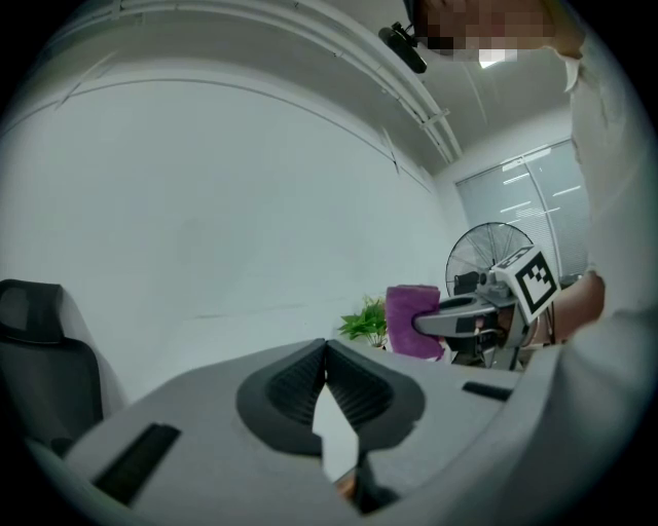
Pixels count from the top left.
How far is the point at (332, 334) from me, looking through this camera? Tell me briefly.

That's 21.8 inches.

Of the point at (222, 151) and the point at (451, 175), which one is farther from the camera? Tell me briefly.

That's the point at (451, 175).

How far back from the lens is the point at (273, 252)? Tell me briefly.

The camera is 19.1 inches from the point at (273, 252).

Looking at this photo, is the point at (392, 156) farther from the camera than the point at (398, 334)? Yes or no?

Yes

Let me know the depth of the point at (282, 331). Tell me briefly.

That's 17.8 inches.

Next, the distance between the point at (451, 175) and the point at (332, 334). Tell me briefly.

Around 107.9 inches, point to point.

